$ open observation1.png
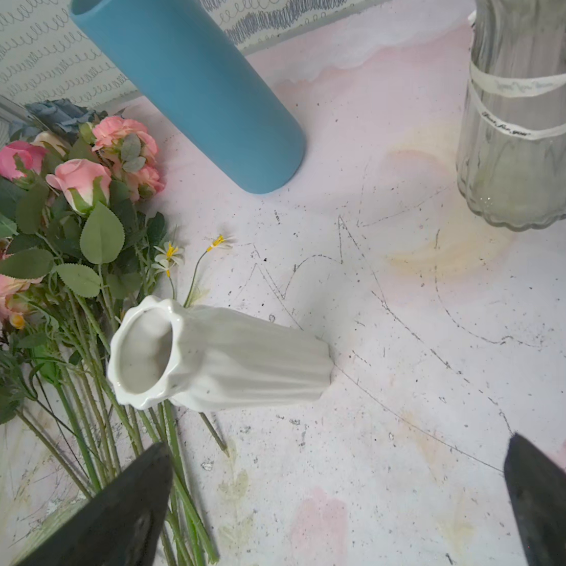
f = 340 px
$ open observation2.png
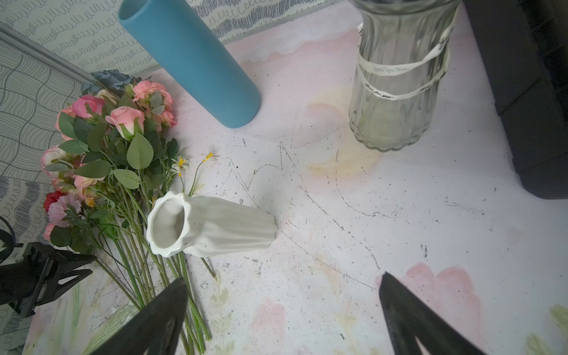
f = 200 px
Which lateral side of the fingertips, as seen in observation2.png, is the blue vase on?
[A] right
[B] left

[B]

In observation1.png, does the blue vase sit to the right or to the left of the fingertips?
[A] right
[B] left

[B]

